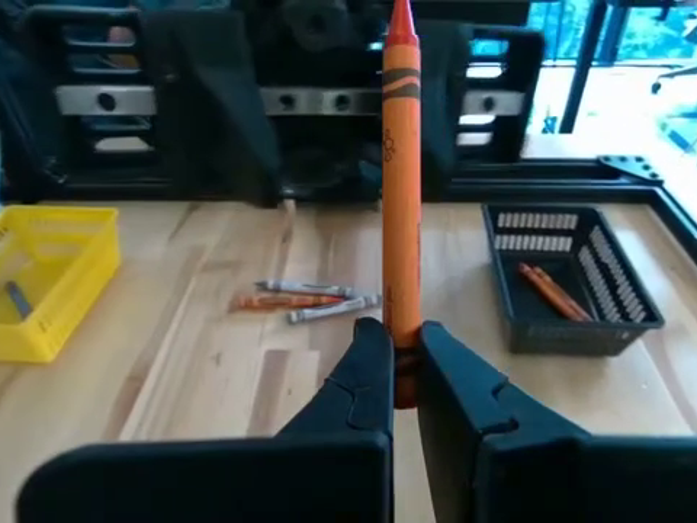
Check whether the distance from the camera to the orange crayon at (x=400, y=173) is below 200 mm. yep
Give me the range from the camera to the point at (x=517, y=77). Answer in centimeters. That's 19.0 cm.
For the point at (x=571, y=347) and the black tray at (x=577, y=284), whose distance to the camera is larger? That would be the black tray at (x=577, y=284).
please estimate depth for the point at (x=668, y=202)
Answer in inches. I'd estimate 19.9 in.
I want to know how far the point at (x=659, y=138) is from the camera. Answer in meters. I'd estimate 2.484 m.
